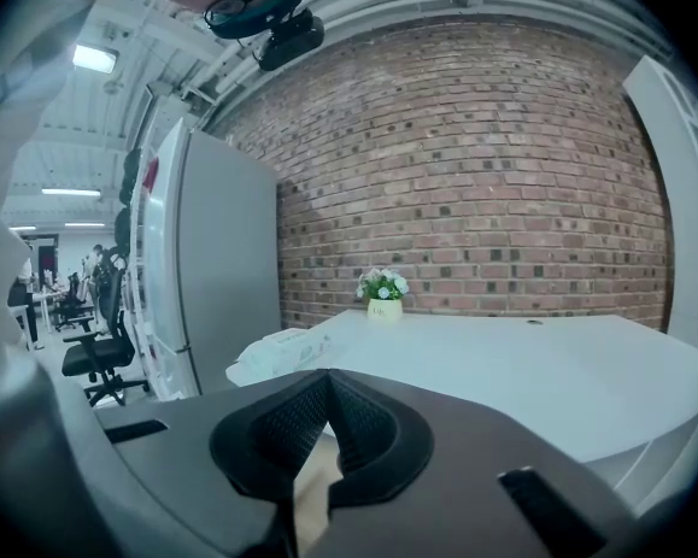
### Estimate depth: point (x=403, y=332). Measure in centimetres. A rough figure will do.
52 centimeters

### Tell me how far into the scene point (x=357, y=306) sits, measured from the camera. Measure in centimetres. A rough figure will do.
79 centimeters

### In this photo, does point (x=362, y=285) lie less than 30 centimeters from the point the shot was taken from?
no

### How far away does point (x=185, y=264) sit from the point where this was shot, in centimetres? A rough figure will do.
46 centimeters

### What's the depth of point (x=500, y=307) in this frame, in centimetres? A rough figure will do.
57 centimeters

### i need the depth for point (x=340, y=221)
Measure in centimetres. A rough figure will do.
78 centimeters

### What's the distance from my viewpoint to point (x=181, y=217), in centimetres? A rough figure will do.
44 centimeters

